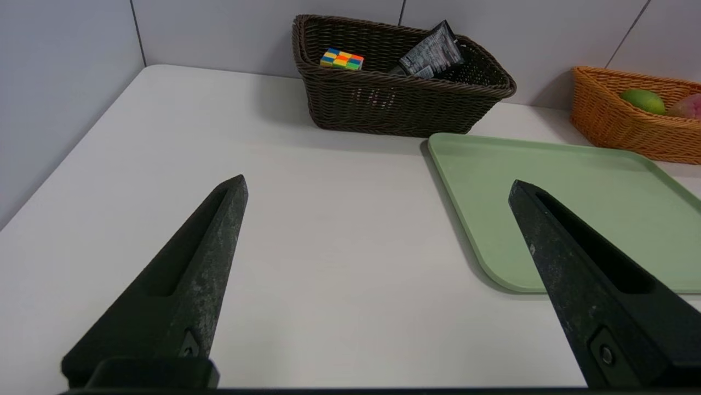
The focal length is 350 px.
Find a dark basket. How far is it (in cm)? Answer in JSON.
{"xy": [366, 100], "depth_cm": 45.2}
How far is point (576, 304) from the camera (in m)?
0.087
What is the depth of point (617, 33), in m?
0.600
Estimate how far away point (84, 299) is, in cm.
26.2
